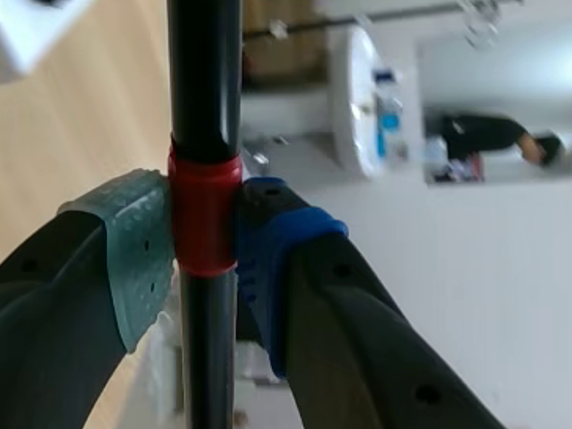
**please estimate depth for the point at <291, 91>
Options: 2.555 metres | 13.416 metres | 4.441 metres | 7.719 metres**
2.555 metres

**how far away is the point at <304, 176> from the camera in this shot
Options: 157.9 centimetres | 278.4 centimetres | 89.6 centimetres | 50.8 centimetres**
278.4 centimetres

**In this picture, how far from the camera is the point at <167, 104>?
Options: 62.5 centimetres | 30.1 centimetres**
62.5 centimetres

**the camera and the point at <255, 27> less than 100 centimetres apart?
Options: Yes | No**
No

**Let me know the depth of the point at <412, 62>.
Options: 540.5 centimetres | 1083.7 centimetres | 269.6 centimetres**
269.6 centimetres

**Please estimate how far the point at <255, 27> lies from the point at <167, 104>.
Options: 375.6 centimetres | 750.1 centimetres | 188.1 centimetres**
188.1 centimetres

